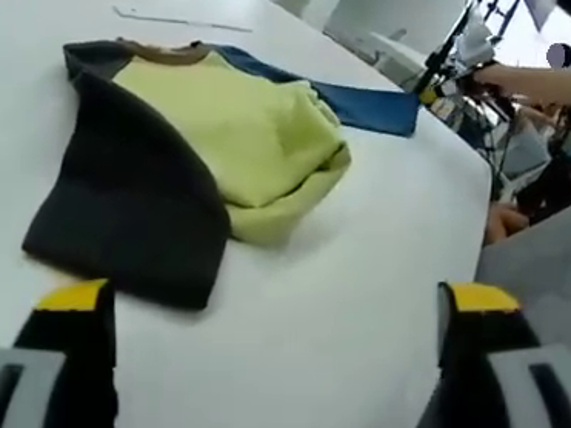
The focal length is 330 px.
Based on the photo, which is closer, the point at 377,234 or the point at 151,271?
the point at 151,271

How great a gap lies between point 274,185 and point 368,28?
5.375 m

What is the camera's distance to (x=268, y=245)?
0.228m

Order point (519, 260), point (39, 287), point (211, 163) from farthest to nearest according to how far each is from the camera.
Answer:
point (519, 260) > point (211, 163) > point (39, 287)

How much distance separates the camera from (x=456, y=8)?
3.730m

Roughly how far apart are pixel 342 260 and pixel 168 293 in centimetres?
13.9

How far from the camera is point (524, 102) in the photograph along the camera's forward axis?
1.378ft

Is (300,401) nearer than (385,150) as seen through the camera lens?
Yes

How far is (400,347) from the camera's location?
215 mm

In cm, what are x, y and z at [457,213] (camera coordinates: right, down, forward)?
(25.0, 0.8, 42.7)

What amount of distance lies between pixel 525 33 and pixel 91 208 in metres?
5.074

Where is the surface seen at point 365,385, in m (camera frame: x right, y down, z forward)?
(0.050, 0.110, 0.181)

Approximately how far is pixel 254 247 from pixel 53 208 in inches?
5.21

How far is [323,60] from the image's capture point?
2.209 ft

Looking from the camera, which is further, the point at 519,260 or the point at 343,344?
the point at 519,260

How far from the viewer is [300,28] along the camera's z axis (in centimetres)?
85.1

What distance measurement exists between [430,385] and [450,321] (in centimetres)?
15.1

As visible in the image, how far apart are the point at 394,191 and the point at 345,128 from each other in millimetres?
123

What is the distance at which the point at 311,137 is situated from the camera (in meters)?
0.251

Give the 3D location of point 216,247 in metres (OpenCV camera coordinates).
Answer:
(-0.041, 0.020, 0.192)

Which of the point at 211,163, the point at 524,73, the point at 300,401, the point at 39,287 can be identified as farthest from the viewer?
the point at 524,73

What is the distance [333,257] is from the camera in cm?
25.0

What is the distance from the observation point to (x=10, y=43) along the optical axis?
215mm
